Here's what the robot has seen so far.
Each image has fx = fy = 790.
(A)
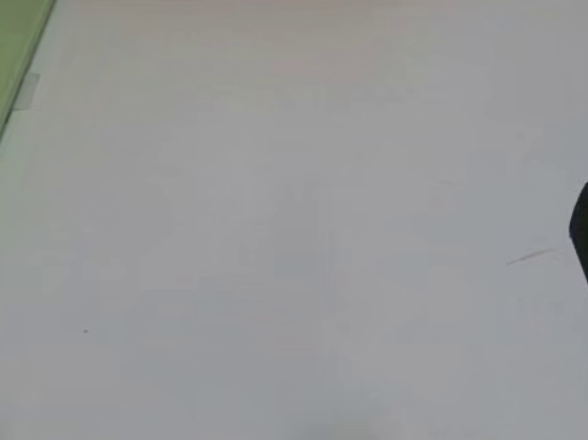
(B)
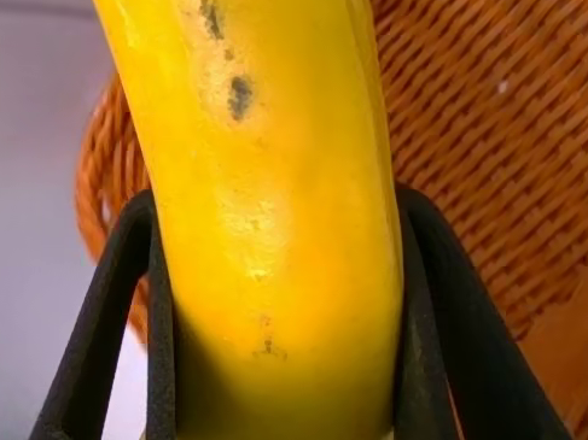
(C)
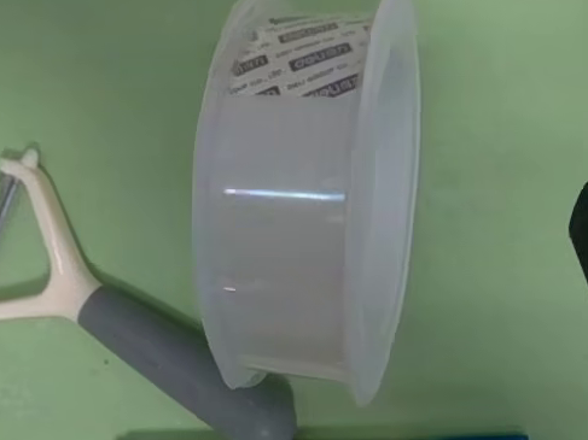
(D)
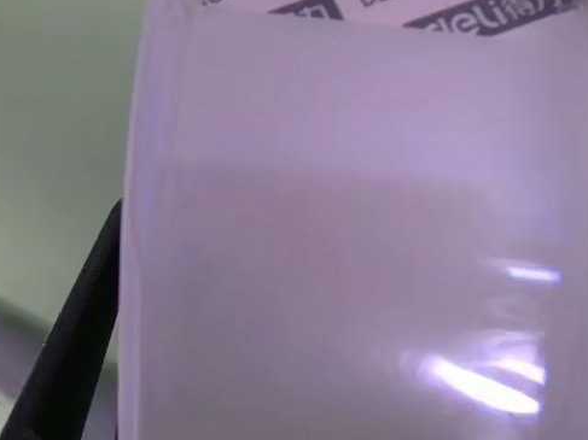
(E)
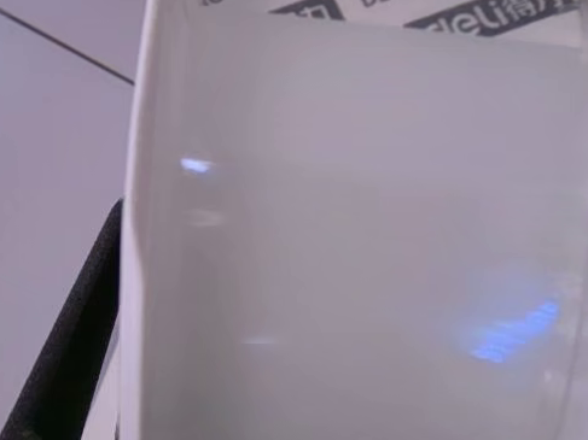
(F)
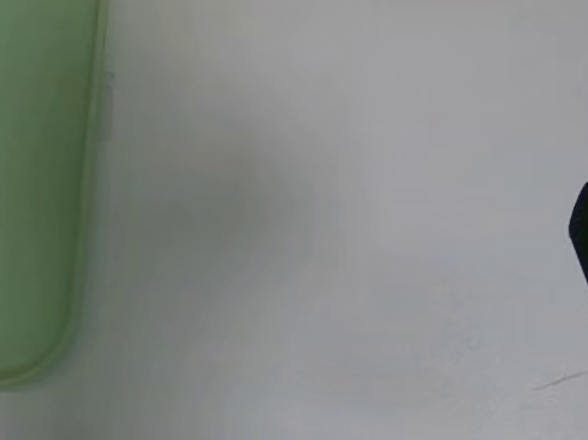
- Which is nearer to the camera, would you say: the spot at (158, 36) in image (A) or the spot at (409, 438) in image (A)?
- the spot at (409, 438) in image (A)
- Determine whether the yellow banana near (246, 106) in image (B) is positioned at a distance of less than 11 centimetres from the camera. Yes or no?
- yes
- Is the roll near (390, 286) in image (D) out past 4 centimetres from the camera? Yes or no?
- yes
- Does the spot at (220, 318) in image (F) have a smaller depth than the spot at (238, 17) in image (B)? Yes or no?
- no
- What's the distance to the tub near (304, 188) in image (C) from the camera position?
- 16.0 centimetres
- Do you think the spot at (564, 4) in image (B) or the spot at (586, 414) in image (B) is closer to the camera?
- the spot at (586, 414) in image (B)
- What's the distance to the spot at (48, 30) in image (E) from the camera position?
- 57.0 centimetres
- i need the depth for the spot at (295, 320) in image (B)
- 9.2 centimetres
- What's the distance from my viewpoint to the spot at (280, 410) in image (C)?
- 25.7 centimetres
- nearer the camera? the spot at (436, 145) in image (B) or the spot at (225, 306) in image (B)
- the spot at (225, 306) in image (B)
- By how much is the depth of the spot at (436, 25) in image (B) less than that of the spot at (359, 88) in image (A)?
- 6.8 centimetres
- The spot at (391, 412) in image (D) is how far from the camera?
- 7.5 centimetres
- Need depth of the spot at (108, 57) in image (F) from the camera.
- 34.6 centimetres
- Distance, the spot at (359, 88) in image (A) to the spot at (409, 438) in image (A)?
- 18.4 centimetres
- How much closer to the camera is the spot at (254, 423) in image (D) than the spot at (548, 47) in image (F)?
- 27.6 centimetres
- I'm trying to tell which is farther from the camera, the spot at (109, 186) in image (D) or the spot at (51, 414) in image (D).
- the spot at (109, 186) in image (D)
